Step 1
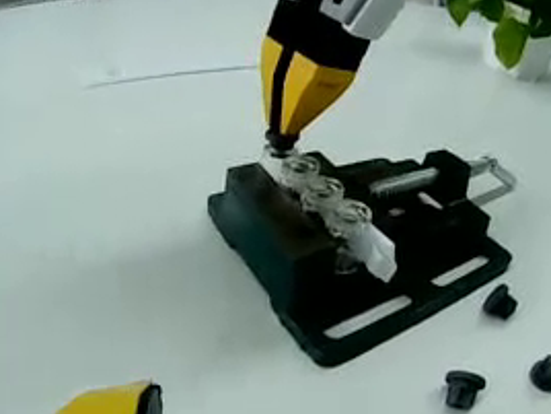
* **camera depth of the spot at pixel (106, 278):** 23 cm.
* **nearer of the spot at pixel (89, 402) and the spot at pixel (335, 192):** The spot at pixel (89, 402).
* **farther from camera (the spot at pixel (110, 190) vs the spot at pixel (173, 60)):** The spot at pixel (173, 60).
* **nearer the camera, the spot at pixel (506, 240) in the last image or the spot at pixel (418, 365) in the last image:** The spot at pixel (418, 365) in the last image.
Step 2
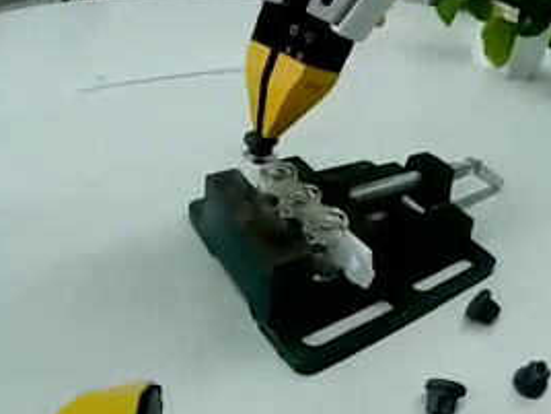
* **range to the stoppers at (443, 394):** 17 cm.
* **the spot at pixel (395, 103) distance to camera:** 49 cm.
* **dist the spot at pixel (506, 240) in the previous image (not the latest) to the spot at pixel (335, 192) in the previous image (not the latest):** 15 cm.
